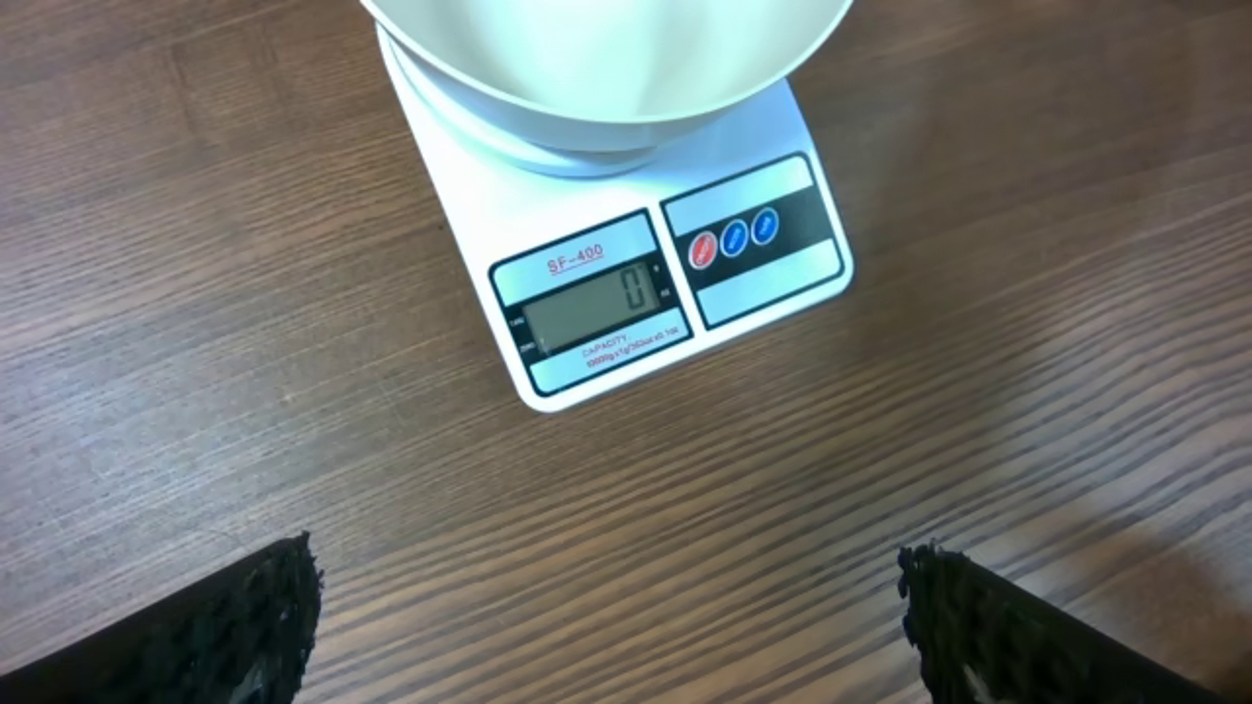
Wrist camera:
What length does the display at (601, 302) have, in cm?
5.0

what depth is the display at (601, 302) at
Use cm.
25.0

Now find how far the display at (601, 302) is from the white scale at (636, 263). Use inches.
0.8

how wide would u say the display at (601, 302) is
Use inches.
0.8

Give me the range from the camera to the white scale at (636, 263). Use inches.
9.9

